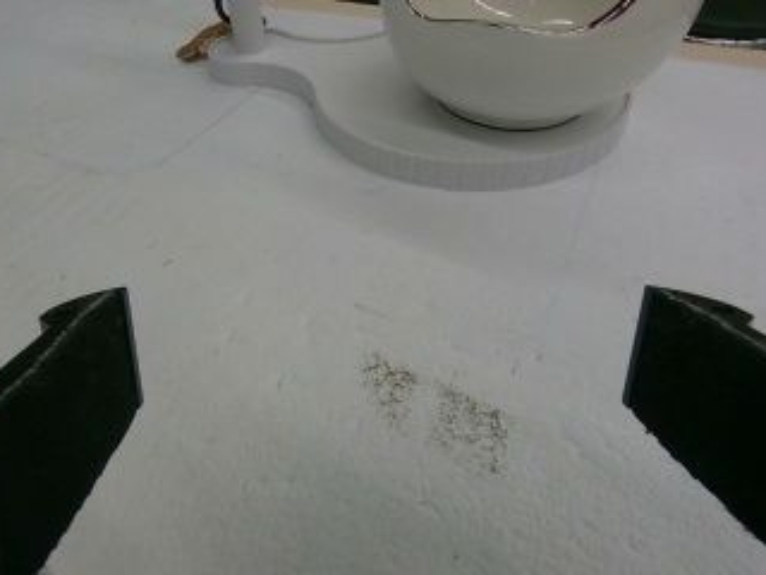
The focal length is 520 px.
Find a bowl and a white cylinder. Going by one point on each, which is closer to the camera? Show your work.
Bowl: at (520, 63), depth ≈ 20.3 cm
White cylinder: at (245, 27), depth ≈ 32.7 cm
Comparison: 20.3 < 32.7
Closer: bowl
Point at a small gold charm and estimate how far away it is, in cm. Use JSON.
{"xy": [192, 51], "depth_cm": 36.4}
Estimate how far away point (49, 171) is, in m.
0.278
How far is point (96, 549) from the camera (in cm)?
14.1
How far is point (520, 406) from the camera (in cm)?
16.2
